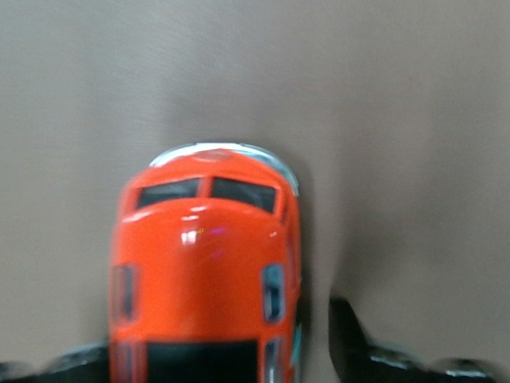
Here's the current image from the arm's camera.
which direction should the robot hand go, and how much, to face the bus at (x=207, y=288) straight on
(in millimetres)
Left by 4 millimeters and up by 40 millimeters.
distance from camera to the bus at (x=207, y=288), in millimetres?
Approx. 91 millimeters.
